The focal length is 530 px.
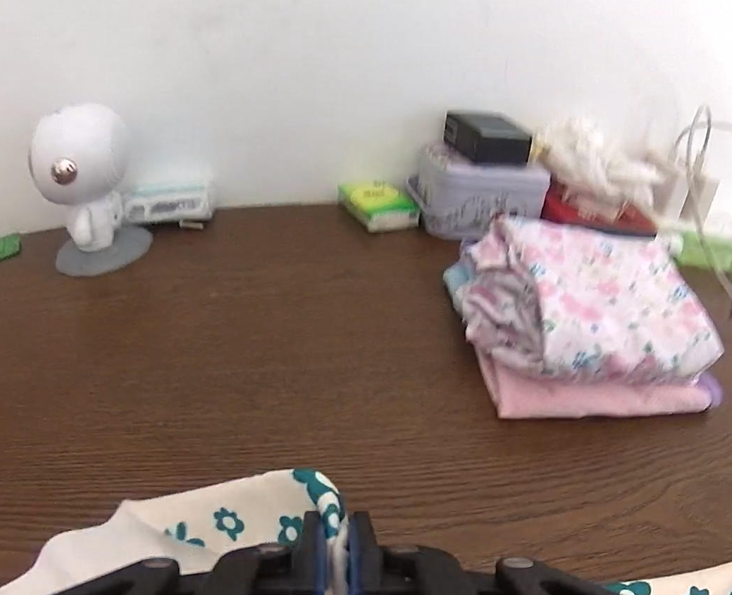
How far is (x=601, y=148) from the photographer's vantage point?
43.9 cm

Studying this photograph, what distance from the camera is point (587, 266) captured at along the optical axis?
0.31m

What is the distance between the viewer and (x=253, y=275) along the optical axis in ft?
1.25

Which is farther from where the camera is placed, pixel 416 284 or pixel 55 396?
pixel 416 284

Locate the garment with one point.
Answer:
[222,519]

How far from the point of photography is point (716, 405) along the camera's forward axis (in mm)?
292

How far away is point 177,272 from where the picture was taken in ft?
1.25

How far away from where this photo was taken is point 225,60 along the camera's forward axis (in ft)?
1.32

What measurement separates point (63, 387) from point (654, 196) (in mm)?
555

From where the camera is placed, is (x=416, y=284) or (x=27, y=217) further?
(x=27, y=217)

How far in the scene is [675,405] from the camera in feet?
0.94

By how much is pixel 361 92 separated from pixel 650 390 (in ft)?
1.08

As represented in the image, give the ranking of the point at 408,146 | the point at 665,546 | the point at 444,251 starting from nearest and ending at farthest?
1. the point at 665,546
2. the point at 444,251
3. the point at 408,146

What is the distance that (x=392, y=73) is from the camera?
17.04 inches

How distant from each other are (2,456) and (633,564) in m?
0.34

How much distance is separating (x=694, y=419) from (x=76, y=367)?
40.4cm

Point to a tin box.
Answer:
(479, 198)

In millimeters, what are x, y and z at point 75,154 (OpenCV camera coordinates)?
(-201, -111, 324)

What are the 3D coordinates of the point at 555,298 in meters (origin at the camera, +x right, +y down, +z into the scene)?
(0.101, -0.002, 0.270)
